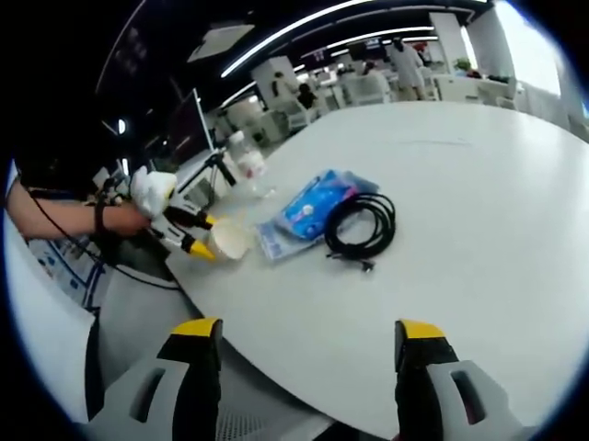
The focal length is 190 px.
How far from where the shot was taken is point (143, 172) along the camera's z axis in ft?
0.71

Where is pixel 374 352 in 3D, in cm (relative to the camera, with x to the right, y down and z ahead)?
(6.8, 11.9, 15.3)

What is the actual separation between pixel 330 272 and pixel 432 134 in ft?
1.58

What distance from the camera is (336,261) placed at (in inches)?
10.02

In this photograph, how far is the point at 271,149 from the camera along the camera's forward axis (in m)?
3.54

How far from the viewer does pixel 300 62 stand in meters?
2.72

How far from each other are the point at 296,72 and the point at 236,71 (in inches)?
65.23

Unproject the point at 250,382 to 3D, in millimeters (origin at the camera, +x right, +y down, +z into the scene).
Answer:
(-63, 181, 171)

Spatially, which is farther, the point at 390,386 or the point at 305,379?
the point at 305,379

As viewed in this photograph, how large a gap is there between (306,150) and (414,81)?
2526mm

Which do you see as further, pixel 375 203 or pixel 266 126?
pixel 266 126

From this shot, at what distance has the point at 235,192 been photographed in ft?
2.00

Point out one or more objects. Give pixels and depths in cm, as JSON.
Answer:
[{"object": "cup", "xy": [227, 242], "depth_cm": 31.4}, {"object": "packet", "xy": [307, 209], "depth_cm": 31.9}]

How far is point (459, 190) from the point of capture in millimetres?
243

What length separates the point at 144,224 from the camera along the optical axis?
0.26 metres

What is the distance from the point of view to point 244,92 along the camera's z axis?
3.69 m

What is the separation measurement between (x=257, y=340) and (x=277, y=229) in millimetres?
189

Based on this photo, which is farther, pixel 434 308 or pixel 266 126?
pixel 266 126
